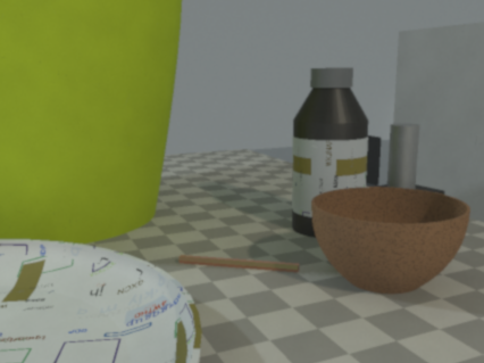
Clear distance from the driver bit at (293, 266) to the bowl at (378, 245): 19 millimeters
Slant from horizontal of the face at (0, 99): 80 degrees
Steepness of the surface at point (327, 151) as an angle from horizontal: 90 degrees
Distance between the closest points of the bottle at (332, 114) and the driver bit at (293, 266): 65 millimeters
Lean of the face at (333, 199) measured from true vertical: 3 degrees
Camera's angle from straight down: 79 degrees
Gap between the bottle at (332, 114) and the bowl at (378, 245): 36 millimeters
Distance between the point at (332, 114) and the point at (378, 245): 131 millimeters
